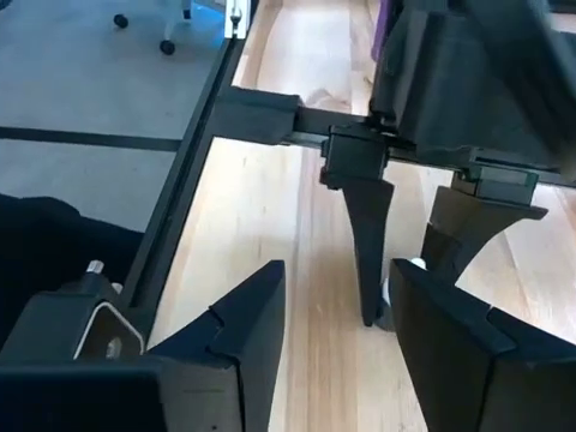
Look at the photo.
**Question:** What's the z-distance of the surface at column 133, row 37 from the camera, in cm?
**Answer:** The camera is separated from the surface at column 133, row 37 by 194 centimetres.

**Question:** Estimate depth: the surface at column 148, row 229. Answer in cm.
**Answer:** Relative to the camera, the surface at column 148, row 229 sits at a depth of 22 centimetres.

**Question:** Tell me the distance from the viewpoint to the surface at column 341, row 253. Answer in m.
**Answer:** Measured from the camera, the surface at column 341, row 253 is 0.21 metres away.

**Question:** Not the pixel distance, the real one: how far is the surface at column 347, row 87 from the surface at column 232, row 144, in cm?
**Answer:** distance from the surface at column 347, row 87 to the surface at column 232, row 144 is roughly 11 centimetres

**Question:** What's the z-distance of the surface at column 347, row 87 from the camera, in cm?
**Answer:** The estimated depth of the surface at column 347, row 87 from the camera is 32 centimetres.

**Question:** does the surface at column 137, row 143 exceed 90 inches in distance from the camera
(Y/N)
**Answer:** N

